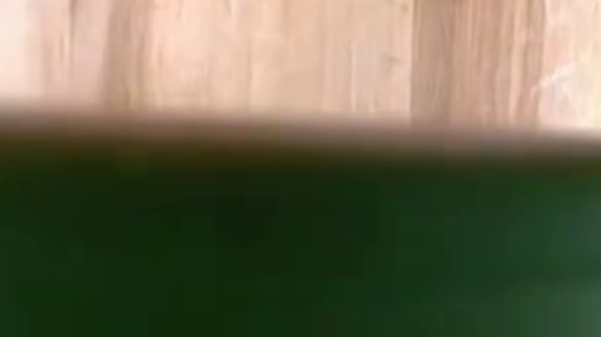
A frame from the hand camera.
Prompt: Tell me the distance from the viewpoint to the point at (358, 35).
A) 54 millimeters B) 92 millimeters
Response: B) 92 millimeters

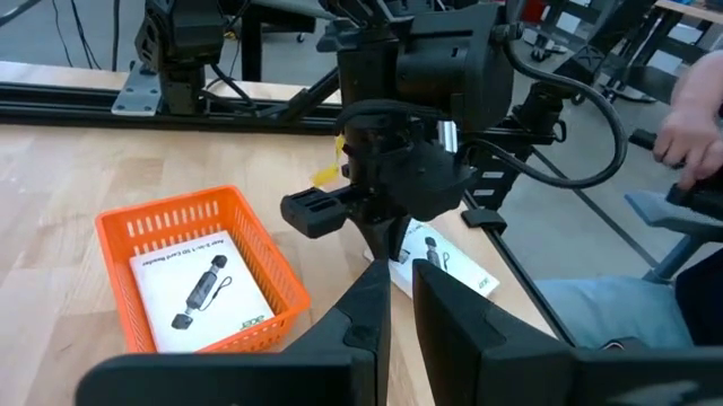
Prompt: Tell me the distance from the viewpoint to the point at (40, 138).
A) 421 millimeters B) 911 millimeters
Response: A) 421 millimeters

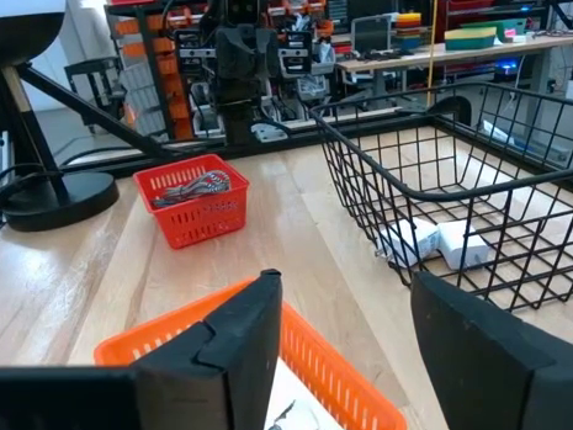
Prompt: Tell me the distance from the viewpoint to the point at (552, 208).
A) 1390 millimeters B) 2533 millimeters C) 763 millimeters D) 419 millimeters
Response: D) 419 millimeters

